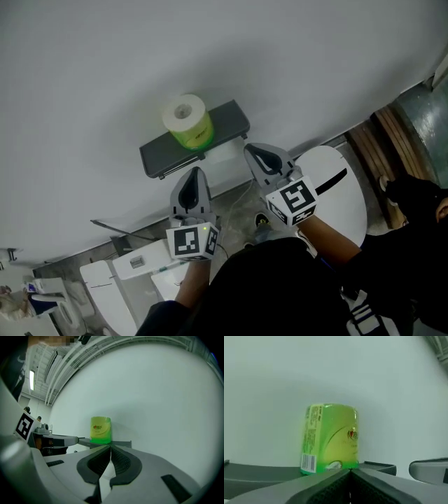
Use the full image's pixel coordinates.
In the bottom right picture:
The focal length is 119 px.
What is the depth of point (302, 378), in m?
0.237
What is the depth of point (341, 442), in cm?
16.3
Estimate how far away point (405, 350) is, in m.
0.674
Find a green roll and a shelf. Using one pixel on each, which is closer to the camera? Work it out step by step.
Green roll: pixel (330, 438), depth ≈ 15.9 cm
Shelf: pixel (250, 478), depth ≈ 9.0 cm
Comparison: 9.0 < 15.9
Closer: shelf
